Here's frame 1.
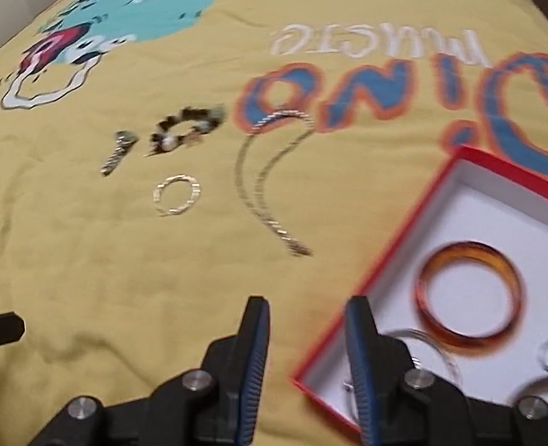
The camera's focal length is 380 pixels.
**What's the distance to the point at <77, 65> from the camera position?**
54.8 centimetres

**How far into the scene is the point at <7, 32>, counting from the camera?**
116.8 centimetres

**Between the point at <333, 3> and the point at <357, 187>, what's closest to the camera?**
the point at <357, 187>

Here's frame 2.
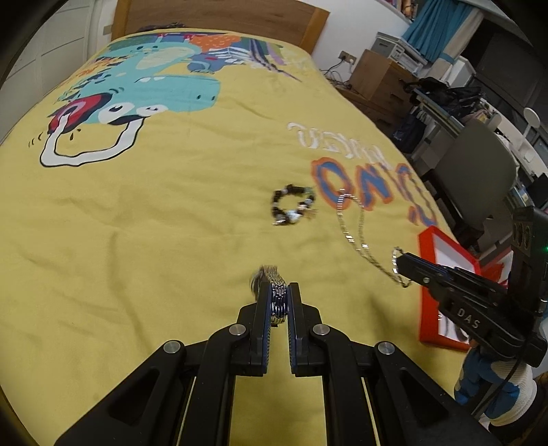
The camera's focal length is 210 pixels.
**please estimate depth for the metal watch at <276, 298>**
10.9 centimetres

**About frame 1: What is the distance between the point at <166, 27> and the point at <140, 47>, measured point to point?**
7.8 centimetres

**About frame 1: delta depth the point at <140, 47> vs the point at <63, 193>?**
17.2 centimetres

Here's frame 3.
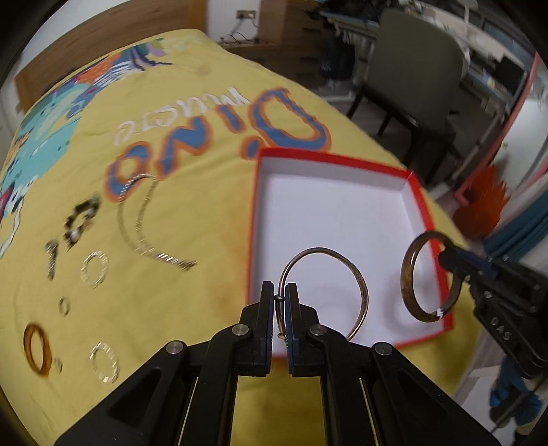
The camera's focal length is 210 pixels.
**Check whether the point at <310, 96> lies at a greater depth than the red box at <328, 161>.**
yes

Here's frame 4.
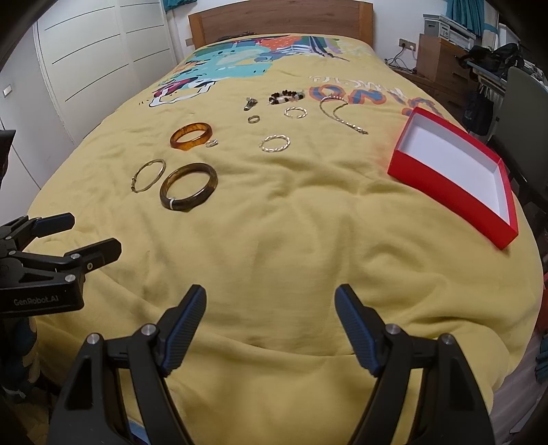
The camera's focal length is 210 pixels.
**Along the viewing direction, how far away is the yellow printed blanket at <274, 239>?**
18.0 centimetres

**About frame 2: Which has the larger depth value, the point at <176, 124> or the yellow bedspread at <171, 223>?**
the point at <176, 124>

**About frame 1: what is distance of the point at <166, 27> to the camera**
57.1 centimetres

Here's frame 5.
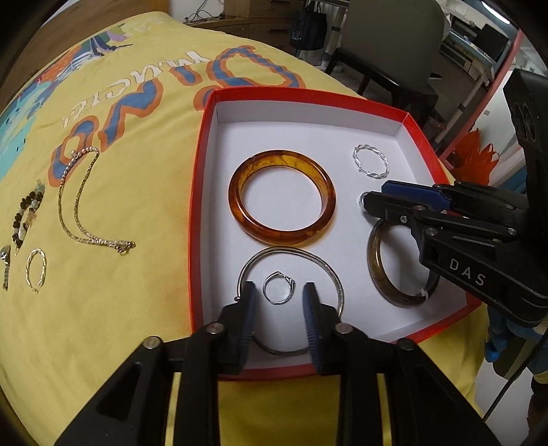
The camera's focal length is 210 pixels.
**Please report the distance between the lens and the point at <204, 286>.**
10.8 centimetres

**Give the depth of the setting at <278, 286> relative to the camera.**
12.9 centimetres

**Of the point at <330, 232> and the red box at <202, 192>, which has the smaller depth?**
the red box at <202, 192>

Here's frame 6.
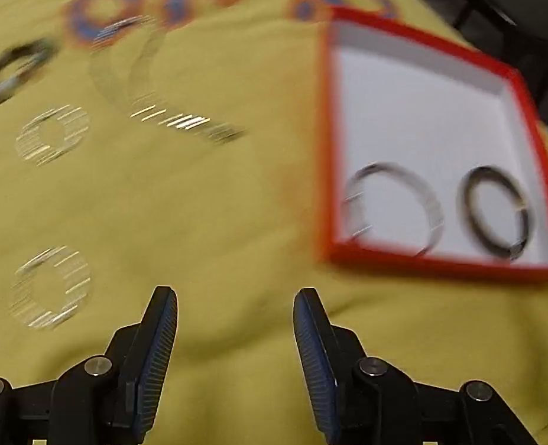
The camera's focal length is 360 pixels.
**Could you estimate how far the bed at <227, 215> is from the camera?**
20.6 centimetres

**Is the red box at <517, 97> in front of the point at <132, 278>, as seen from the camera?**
no

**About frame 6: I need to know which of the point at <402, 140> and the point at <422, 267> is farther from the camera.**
the point at <402, 140>

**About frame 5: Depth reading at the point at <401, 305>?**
13.3 centimetres

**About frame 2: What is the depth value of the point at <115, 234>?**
17.5 centimetres

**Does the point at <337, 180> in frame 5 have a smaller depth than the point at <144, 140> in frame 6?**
yes

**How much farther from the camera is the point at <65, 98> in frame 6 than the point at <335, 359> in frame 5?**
15.0 centimetres

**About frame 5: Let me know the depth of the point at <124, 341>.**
9.4 centimetres

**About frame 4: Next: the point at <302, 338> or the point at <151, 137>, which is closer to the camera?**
the point at <302, 338>

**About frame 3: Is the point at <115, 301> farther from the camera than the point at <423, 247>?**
no

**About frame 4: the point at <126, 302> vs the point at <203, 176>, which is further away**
the point at <203, 176>

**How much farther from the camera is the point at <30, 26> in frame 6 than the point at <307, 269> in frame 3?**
4.0 centimetres

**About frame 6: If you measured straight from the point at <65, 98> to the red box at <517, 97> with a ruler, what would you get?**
39.4 centimetres

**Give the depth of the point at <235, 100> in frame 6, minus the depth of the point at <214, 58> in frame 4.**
-74.9 centimetres

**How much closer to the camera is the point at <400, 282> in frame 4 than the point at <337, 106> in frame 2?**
49.7 centimetres

